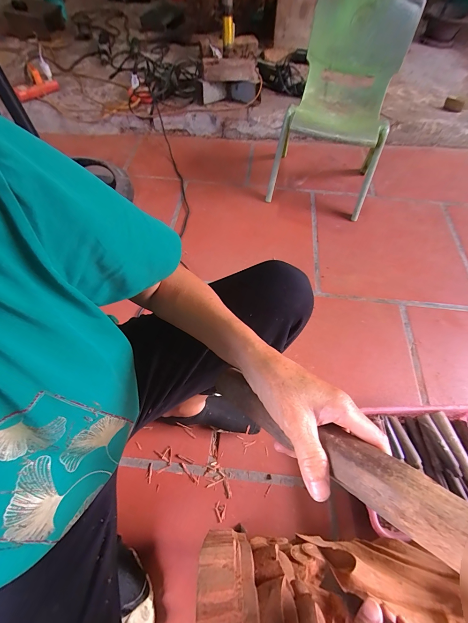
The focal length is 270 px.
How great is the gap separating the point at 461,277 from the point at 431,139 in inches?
34.14

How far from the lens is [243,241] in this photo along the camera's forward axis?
38.61 inches

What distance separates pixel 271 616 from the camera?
0.875 ft

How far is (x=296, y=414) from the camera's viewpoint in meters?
0.21

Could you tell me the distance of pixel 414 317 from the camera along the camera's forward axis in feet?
2.65

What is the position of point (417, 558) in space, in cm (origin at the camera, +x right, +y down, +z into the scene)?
(25.7, 34.7, 35.2)

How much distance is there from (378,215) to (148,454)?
1.10 meters

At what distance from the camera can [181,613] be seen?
0.46 m

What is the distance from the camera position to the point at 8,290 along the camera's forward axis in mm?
178

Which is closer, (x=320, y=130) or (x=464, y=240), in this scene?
(x=320, y=130)

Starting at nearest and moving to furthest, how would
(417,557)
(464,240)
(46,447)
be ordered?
1. (46,447)
2. (417,557)
3. (464,240)

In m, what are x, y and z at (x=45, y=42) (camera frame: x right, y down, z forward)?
(-0.974, -1.385, 1.497)

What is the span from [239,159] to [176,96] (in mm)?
418

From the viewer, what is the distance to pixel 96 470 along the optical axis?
0.955ft

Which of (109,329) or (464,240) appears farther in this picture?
(464,240)

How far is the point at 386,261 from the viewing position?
897 mm

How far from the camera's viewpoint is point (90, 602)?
274mm

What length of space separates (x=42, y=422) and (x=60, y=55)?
200.2 cm

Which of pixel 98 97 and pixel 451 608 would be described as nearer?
pixel 451 608

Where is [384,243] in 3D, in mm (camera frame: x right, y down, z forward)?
(514, -226, 921)

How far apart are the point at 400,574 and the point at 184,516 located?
387 mm

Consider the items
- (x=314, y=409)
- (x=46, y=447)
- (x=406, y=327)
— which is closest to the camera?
(x=314, y=409)

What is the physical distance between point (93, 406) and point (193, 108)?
4.415ft
